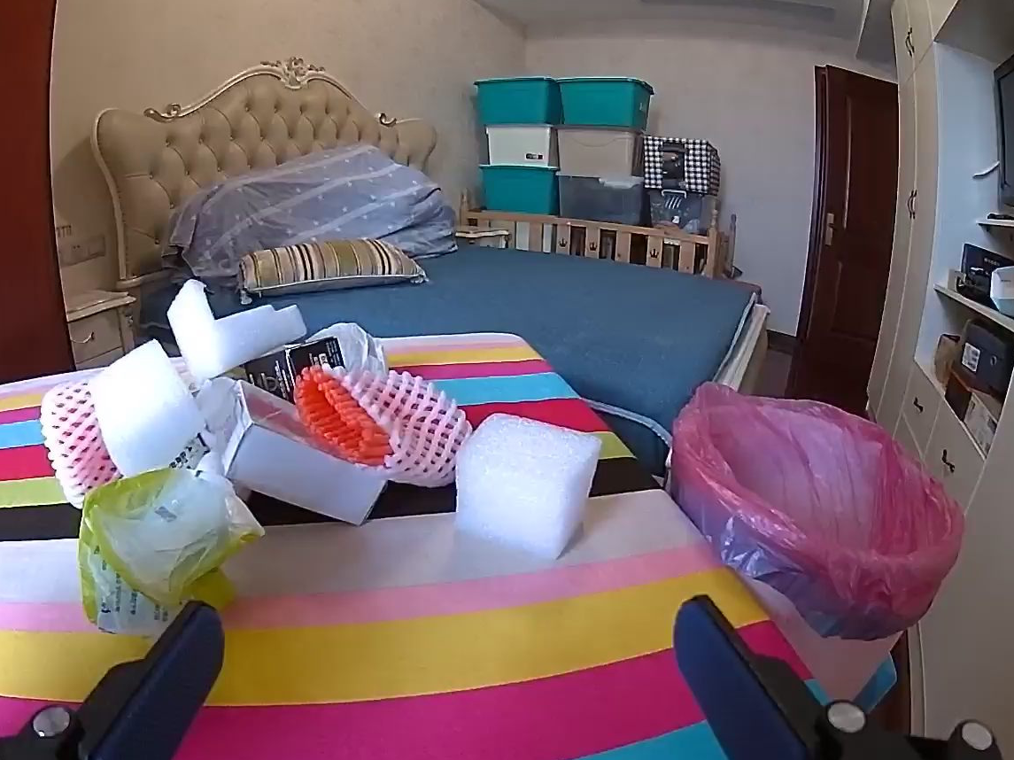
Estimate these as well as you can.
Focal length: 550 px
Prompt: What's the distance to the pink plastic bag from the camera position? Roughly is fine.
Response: about 42 centimetres

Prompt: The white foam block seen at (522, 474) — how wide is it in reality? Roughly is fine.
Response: about 7 centimetres

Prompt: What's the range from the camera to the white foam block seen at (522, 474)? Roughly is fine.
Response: about 28 centimetres

